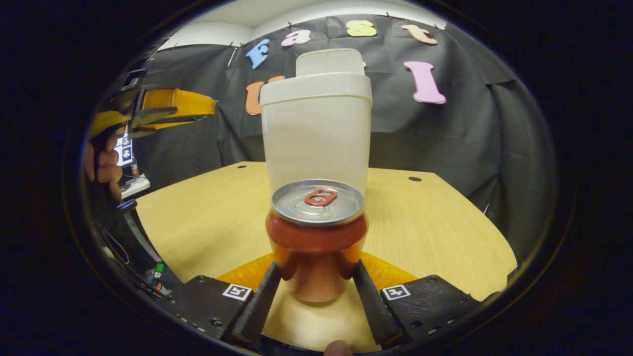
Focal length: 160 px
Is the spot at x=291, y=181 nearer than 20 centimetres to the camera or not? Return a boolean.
False

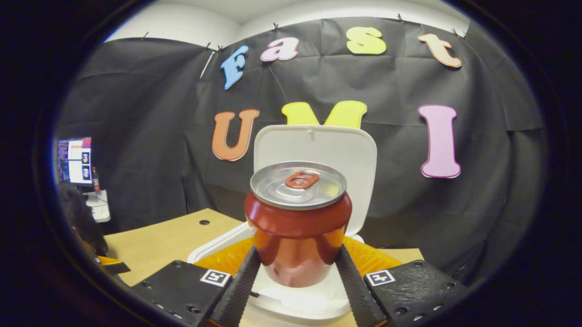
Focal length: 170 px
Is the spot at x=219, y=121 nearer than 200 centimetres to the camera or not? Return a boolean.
True

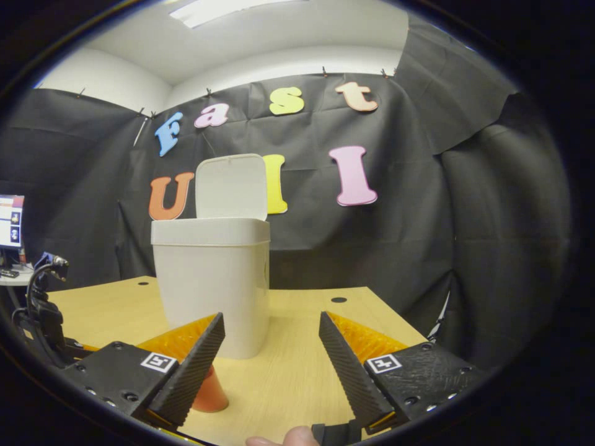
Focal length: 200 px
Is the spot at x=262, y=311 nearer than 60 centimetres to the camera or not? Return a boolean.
True

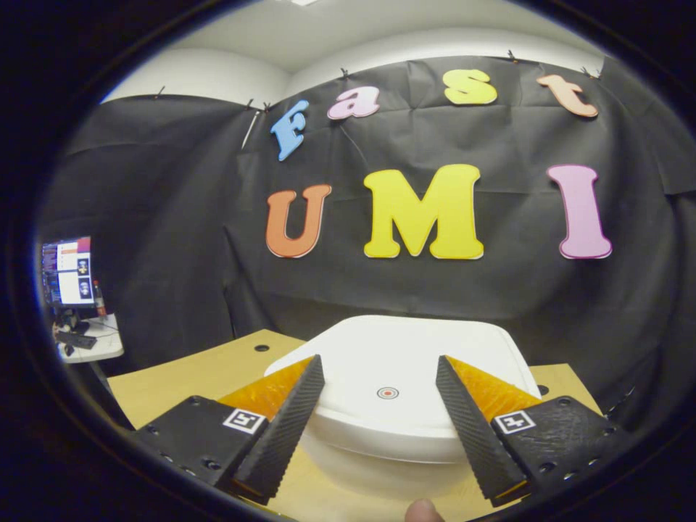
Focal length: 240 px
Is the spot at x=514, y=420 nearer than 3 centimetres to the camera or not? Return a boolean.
False

